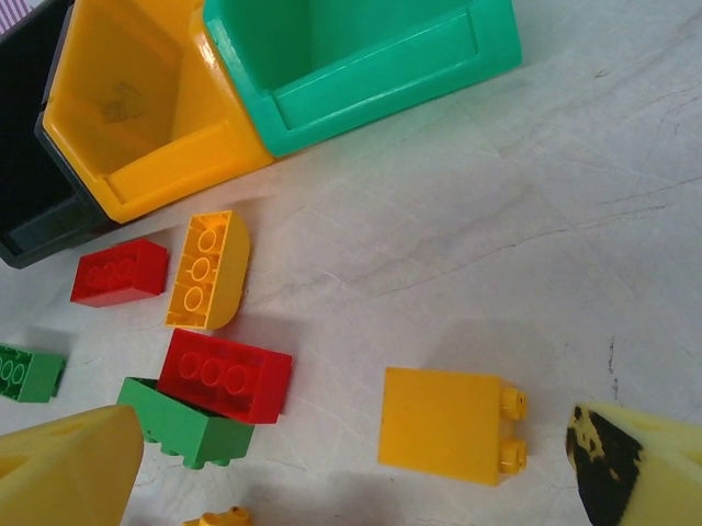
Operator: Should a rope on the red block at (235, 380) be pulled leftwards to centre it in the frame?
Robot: No
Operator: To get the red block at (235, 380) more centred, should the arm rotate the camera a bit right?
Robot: No
